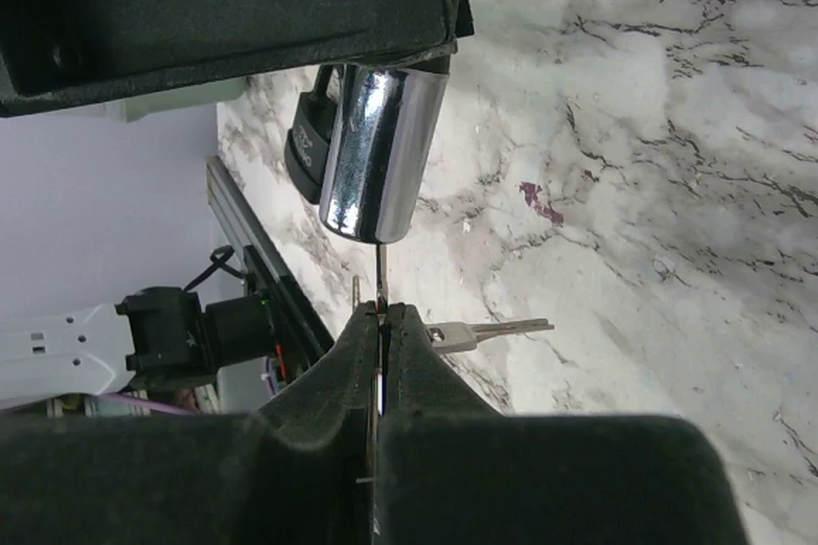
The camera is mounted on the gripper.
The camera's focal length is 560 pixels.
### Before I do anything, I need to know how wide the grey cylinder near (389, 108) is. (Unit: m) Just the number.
0.021

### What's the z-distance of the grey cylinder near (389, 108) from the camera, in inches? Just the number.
4.5

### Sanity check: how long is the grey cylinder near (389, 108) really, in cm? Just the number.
3.8

